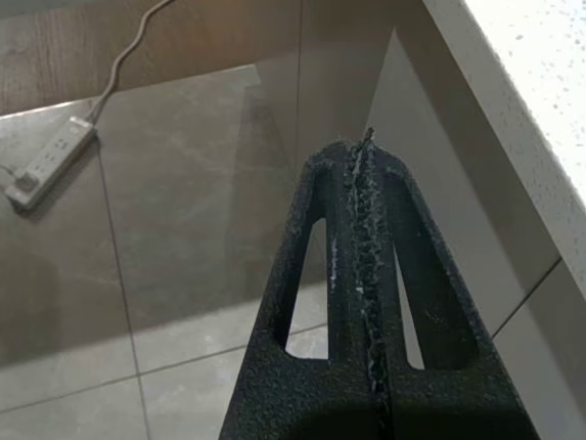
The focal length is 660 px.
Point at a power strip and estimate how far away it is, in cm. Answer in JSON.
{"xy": [38, 174], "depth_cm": 123.1}
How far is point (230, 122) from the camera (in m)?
1.35
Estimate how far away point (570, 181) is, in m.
0.32
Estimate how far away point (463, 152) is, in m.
0.47
